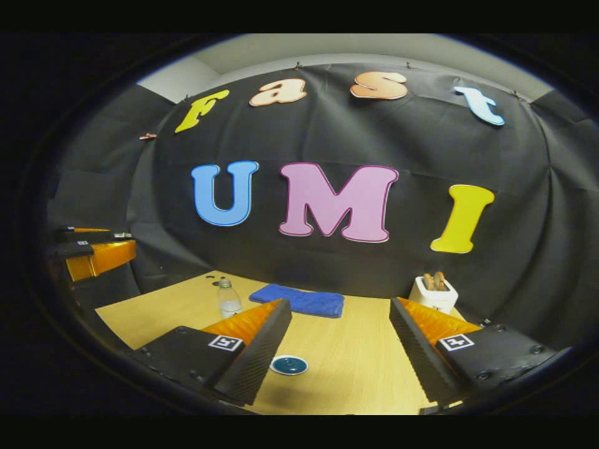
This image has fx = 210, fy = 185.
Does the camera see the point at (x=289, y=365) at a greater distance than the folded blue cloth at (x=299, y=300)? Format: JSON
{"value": false}
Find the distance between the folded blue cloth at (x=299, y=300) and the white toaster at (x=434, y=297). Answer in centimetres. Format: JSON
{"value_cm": 48.6}
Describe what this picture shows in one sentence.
A wide-angle view past two black and orange gripper fingers shows a wooden table with a few household items on it, in front of a black backdrop with large colourful letters.
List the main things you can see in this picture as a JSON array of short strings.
["gripper fingers", "wooden table", "clear plastic bottle", "folded blue cloth", "white toaster", "round dark teal object", "black backdrop", "colourful letters"]
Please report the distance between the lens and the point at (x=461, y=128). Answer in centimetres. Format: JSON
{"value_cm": 44.4}
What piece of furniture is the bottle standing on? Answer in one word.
Table
